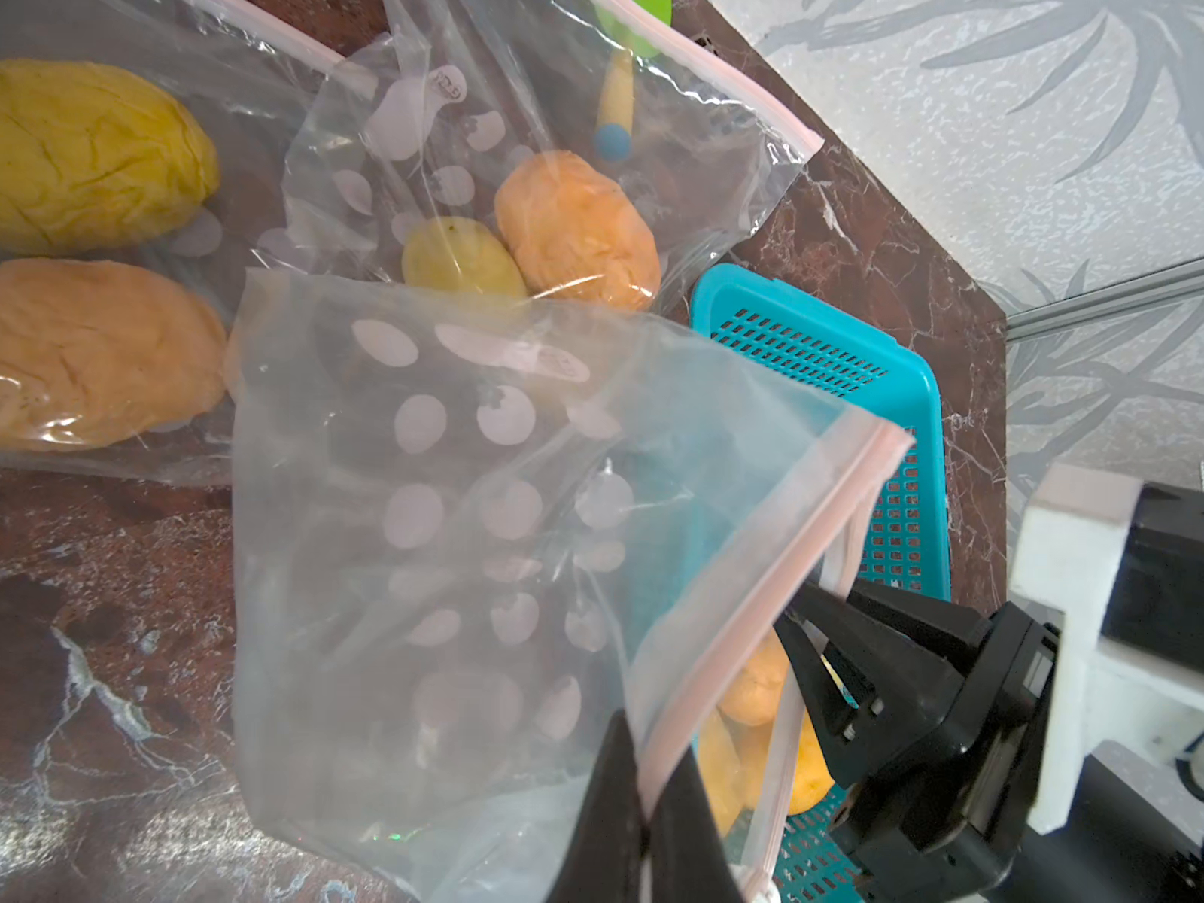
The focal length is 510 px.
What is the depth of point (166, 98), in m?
0.205
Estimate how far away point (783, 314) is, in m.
0.324
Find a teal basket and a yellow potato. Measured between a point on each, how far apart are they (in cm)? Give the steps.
Teal basket: at (763, 317), depth ≈ 32.8 cm
Yellow potato: at (75, 352), depth ≈ 17.4 cm
Difference in the image plane ≈ 27.7 cm
Depth difference = 32.8 - 17.4 = 15.4 cm
Distance = √(difference in the image plane² + depth difference²) = √(27.7² + 15.4²) = 31.7 cm
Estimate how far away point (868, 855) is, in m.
0.163
